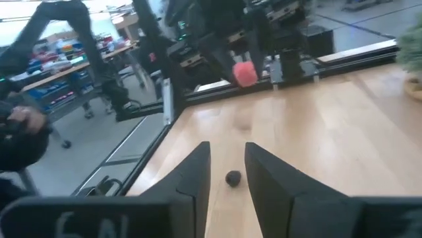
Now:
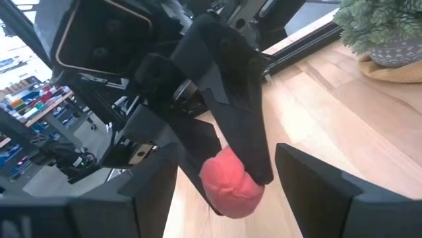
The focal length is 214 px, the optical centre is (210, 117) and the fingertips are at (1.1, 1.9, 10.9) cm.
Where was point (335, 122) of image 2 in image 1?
[369, 121]
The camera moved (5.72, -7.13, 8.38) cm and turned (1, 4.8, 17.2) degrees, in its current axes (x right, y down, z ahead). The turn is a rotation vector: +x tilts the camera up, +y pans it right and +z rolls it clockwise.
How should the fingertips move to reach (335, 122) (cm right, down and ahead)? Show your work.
Match in image 1: (369, 121)
Lens distortion: small
Without the rotation = (369, 121) rotated by (-1, -4.8, -17.2) degrees = (338, 82)
Shift in y = 82 − 122 = -40 px
Pixels from centre = 82 − 117 = -35 px
Depth = (focal length × move down − pixels from centre × move ahead) / shift = (214 × (-7.13) − (-35) × 8.38) / (-40) = (-1525.82 − (-293.3)) / (-40) = -1232.52 / (-40) = 30.8 cm
Right of the camera ≈ 18.3 cm
Down from the camera ≈ 0.8 cm
From the fingertips = (right, down, depth) − fingertips = (18.3, 0.8, 30.8) − (1.1, 1.9, 10.9) = (17.2, -1.1, 19.9) cm
Would closing now pinch that exact spot? no
